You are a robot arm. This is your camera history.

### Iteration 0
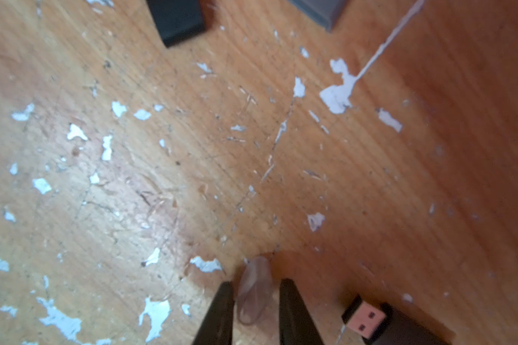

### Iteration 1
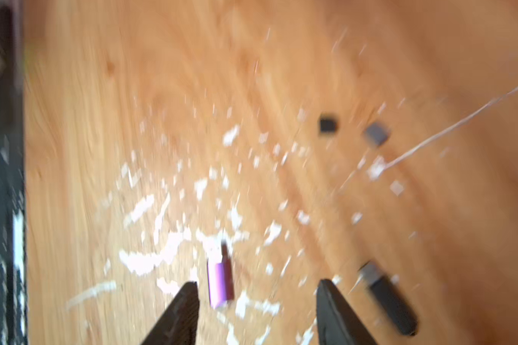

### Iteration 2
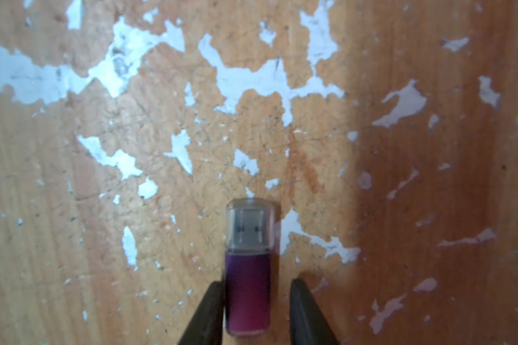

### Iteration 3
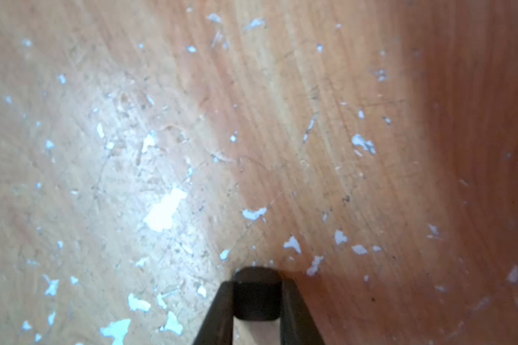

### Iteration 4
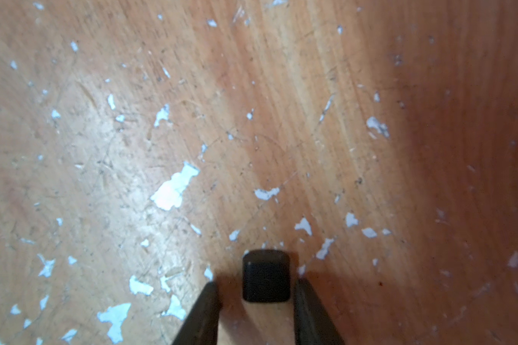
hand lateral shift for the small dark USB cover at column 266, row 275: right 0.2 cm
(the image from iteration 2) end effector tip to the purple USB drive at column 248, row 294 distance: 0.4 cm
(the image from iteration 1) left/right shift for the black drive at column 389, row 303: right 10.1 cm
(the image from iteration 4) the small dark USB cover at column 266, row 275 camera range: 9.3 cm
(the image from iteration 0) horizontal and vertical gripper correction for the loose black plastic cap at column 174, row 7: left 2.6 cm and up 8.9 cm
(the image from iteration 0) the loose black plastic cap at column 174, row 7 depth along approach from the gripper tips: 2.4 cm
